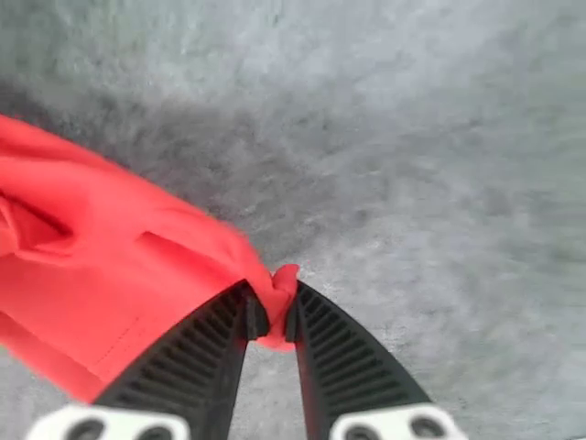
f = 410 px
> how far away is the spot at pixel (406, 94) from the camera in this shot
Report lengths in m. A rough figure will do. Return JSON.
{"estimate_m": 0.19}
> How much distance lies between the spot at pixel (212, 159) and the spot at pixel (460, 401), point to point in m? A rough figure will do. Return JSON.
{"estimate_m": 0.21}
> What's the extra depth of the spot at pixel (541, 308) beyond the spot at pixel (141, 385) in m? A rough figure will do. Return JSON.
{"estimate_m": 0.15}
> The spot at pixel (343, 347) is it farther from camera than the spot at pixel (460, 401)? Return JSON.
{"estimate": false}
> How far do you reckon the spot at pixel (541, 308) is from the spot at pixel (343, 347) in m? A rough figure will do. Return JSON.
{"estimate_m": 0.18}
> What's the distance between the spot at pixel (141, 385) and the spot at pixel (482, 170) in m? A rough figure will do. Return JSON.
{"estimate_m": 0.18}
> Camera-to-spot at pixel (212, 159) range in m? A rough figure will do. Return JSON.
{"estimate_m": 0.20}
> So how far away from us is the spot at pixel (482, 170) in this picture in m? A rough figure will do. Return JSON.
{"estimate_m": 0.20}
